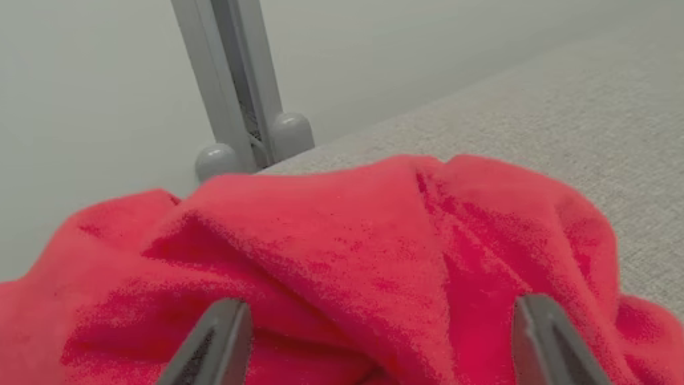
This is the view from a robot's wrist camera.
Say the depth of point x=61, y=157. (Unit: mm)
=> About 546 mm.
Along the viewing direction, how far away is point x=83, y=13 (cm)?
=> Looks like 50.6 cm.
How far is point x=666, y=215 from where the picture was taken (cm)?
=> I'd say 21.5 cm.
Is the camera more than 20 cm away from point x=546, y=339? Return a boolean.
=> False
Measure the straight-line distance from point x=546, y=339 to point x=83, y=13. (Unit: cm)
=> Best guess: 49.3 cm.
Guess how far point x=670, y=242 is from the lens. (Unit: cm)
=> Approximately 20.5 cm.
